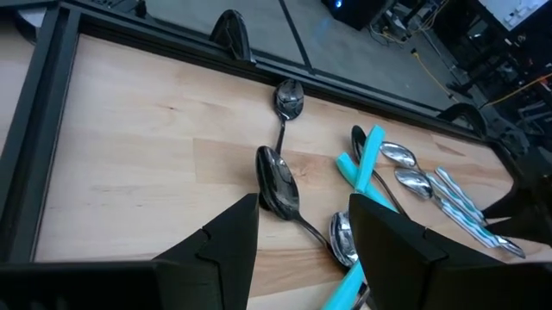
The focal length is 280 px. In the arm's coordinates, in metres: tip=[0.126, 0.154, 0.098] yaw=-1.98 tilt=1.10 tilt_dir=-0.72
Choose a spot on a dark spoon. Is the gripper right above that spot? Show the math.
Dark spoon: pixel (278, 179)
Spot straight below the gripper: (208, 274)
Offset right in the image ≈ 0.039 m
Offset up in the image ≈ 0.075 m
Image right, in the arm's axes = (cos(yaw), sin(yaw)) = (cos(-1.98), sin(-1.98)) = (-0.398, -0.917)
Image up, in the arm's axes = (-sin(yaw), cos(yaw)) = (0.917, -0.398)
Move = offset right * image right + offset up * image up = 0.039 * (-0.398, -0.917) + 0.075 * (0.917, -0.398) = (0.053, -0.066) m
Target = tip + move = (0.126, 0.154) + (0.053, -0.066) = (0.179, 0.088) m
Distance to move = sqrt(0.053^2 + (-0.066)^2) = 0.085 m
Lined up (within 0.02 m)? 0.085 >= 0.02, so no
